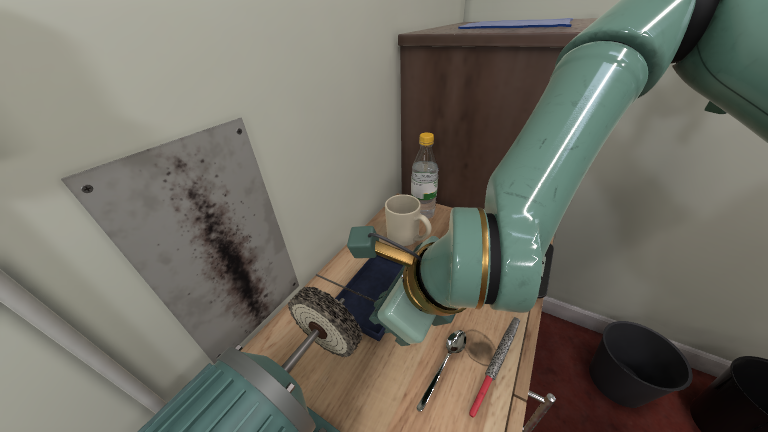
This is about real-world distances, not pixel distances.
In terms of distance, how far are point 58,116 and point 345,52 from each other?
1.279 ft

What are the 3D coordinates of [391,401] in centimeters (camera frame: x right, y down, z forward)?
(1.1, 26.2, 39.5)

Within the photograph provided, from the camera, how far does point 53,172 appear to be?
9.20 inches

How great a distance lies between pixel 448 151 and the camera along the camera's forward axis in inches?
28.06

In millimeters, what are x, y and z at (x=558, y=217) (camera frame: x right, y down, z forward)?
(126, 1, 202)

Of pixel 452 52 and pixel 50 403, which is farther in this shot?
pixel 452 52

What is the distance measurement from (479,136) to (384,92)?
0.794 ft

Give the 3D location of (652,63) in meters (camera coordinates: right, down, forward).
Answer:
(0.211, -0.120, 0.220)

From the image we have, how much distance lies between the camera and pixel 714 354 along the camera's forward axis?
42.96 inches

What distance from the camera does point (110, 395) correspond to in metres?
0.317

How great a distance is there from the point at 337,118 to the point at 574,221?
1029 millimetres

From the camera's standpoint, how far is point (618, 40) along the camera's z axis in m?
0.220

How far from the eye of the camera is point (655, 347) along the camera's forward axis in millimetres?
1061

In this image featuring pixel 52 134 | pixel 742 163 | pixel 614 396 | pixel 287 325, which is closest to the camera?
pixel 52 134

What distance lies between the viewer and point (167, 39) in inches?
10.81

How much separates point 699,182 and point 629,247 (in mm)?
297

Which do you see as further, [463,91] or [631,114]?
[631,114]

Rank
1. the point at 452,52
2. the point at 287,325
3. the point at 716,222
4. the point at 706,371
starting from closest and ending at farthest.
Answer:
1. the point at 287,325
2. the point at 452,52
3. the point at 716,222
4. the point at 706,371

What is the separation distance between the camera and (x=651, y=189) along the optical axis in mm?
912

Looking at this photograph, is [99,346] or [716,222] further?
[716,222]

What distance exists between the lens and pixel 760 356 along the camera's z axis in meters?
1.012

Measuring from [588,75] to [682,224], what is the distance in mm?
1092

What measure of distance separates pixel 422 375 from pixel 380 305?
201 millimetres
